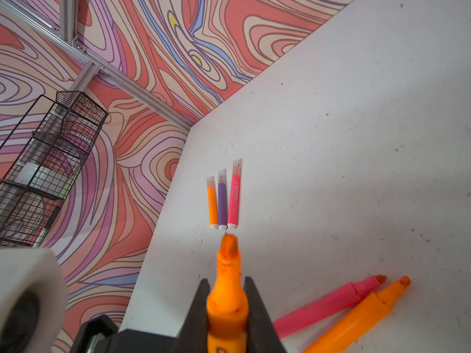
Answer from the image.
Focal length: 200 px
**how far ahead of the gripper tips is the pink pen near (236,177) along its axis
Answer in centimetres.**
28.1 centimetres

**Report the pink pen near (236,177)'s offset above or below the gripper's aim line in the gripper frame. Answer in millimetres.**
down: 88 millimetres

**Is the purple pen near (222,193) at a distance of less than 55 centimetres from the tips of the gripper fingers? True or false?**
true

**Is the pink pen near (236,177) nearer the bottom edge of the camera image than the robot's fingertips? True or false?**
false

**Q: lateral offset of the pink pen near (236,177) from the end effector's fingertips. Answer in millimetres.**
right: 28 millimetres

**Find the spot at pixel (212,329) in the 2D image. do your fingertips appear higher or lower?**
higher

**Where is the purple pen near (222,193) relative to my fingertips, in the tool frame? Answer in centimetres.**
right: 0.1 centimetres, down: 12.3 centimetres, forward: 28.4 centimetres

